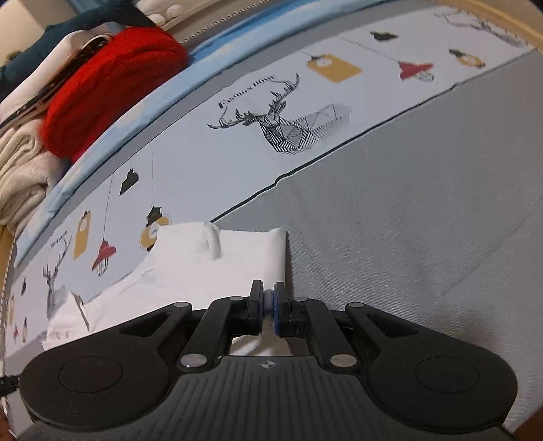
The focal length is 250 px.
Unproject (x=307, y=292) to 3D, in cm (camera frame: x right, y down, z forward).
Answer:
(3.4, 5.8, 21.9)

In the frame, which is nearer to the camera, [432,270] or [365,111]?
[432,270]

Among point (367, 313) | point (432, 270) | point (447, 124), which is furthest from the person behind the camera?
point (447, 124)

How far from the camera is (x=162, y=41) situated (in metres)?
0.574

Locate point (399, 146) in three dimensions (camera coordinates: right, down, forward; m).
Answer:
(0.147, -0.092, 0.250)

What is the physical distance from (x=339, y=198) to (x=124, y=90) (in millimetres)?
756

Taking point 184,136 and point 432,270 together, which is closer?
point 432,270

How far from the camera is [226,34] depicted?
714 millimetres

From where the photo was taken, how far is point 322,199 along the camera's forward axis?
25.8cm

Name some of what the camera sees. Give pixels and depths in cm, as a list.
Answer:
- grey sheet (407, 210): 21.5 cm

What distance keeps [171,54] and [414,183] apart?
2.495ft

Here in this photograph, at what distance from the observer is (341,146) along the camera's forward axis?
0.282m

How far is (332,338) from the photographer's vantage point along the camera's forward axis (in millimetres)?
68

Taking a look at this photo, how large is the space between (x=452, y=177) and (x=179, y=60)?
79.8 centimetres

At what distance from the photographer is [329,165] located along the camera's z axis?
0.275m

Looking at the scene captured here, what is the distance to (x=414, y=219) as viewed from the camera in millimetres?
208

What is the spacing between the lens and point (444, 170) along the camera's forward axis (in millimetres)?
214

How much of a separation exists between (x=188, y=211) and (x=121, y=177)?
11.01 inches
